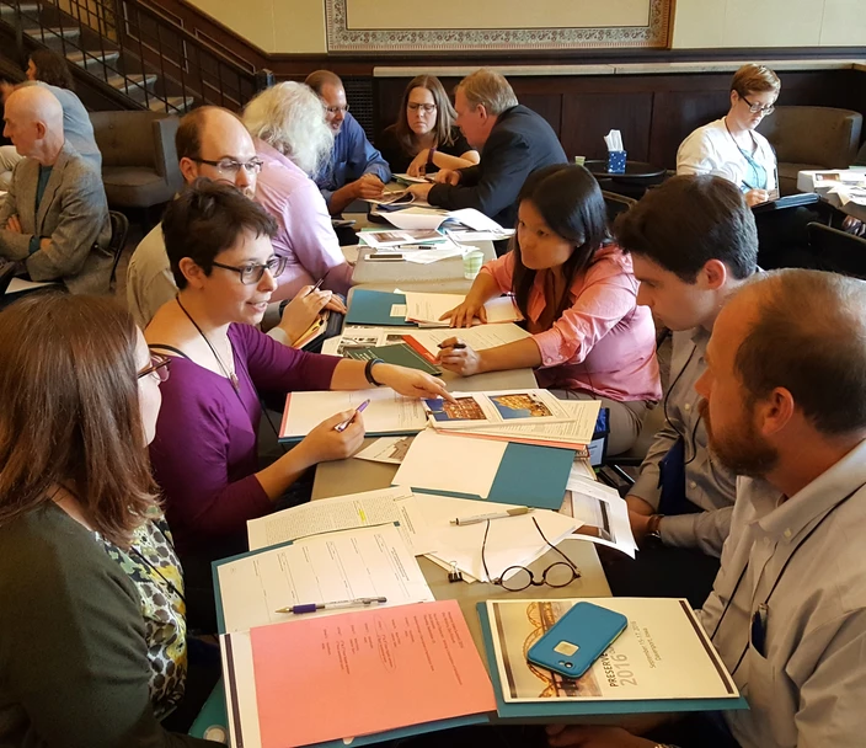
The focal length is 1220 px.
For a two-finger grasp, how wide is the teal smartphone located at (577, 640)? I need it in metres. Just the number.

0.06

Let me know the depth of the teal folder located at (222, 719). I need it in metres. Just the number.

1.38

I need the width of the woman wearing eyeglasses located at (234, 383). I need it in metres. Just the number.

0.44

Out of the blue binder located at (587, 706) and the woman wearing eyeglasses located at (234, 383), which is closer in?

blue binder

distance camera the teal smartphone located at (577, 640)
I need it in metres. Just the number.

1.43

